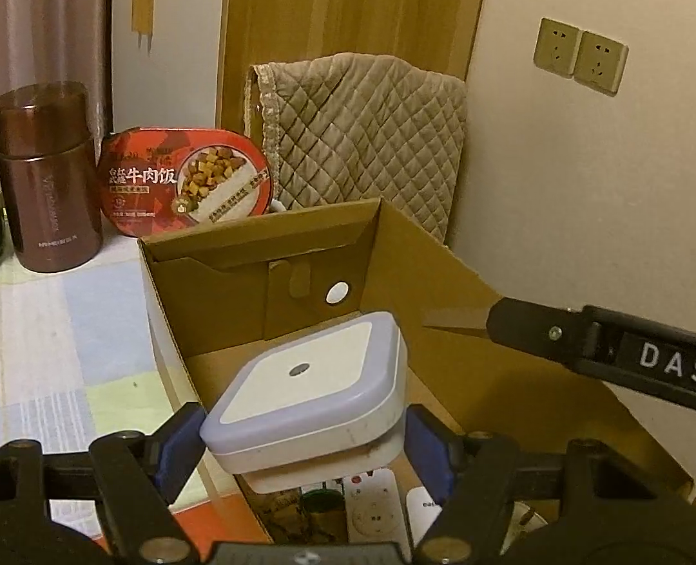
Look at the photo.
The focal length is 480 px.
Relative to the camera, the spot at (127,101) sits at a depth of 105.2 centimetres.
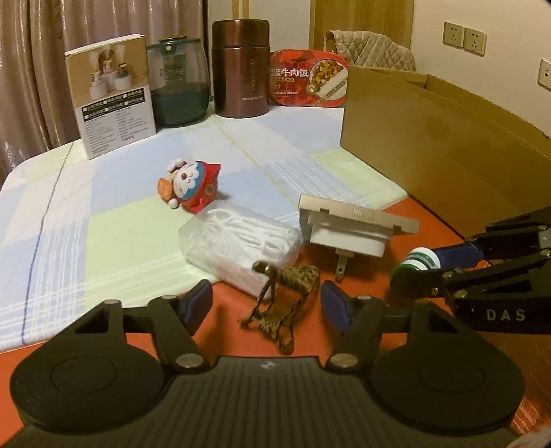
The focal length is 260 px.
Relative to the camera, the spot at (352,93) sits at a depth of 32.5 centimetres.
